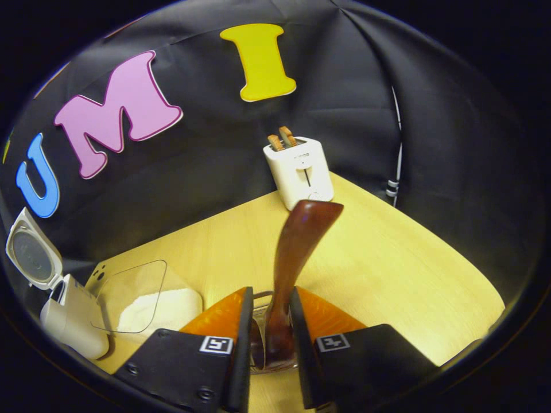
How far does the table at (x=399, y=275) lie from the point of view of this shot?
19.7 centimeters
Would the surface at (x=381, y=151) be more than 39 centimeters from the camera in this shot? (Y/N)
Y
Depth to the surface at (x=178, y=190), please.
47.4 centimeters
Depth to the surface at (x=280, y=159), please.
35.6 centimeters
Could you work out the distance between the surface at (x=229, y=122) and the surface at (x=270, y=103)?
12.2 centimeters
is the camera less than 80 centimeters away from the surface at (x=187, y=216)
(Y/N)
Y
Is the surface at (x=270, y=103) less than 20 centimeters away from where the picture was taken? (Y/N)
N
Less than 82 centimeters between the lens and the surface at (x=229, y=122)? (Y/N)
Y
